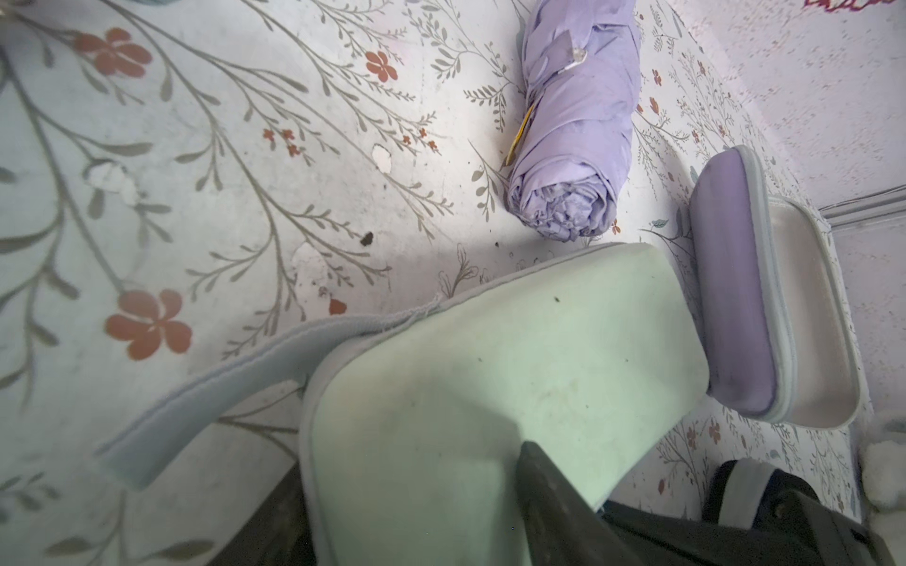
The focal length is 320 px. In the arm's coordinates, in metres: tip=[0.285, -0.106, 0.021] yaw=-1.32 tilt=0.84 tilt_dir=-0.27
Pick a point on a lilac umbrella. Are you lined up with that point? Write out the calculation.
Lilac umbrella: pixel (580, 44)
Going straight down, the gripper lands at: (431, 458)
Gap right in the image ≈ 0.071 m
Gap up in the image ≈ 0.165 m
Image right, in the arm's axes = (cos(yaw), sin(yaw)) = (cos(-1.32), sin(-1.32)) = (0.248, -0.969)
Image up, in the arm's axes = (-sin(yaw), cos(yaw)) = (0.969, 0.248)
Move = gap right × image right + gap up × image up = 0.071 × (0.248, -0.969) + 0.165 × (0.969, 0.248) = (0.177, -0.028) m
New position = tip + move = (0.285, -0.106) + (0.177, -0.028) = (0.462, -0.134) m
Length of the move = √(0.177² + (-0.028)²) = 0.179 m
Lined up (within 0.02 m)? 0.179 ≥ 0.02, so no
